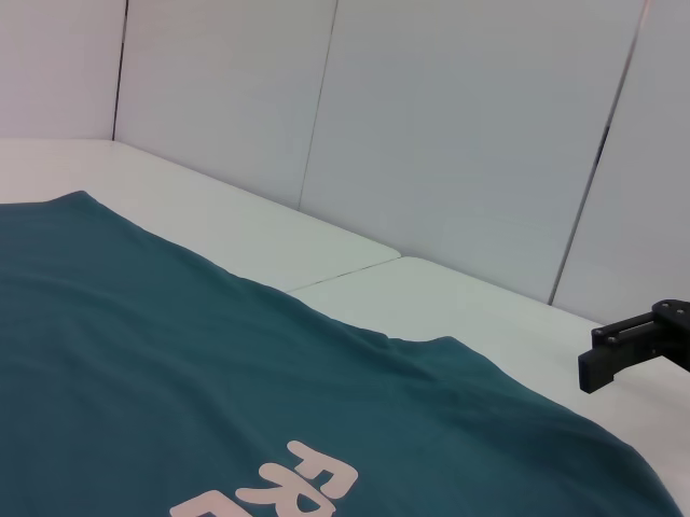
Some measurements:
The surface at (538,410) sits 49.8 cm from the camera.
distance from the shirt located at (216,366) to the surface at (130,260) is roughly 20.6 cm
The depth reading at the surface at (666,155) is 71.9 cm.
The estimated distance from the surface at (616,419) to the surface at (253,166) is 65.2 cm.
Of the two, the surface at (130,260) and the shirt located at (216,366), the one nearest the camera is the shirt located at (216,366).
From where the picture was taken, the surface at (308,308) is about 59.0 cm away.
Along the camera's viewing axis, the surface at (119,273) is 59.1 cm out.
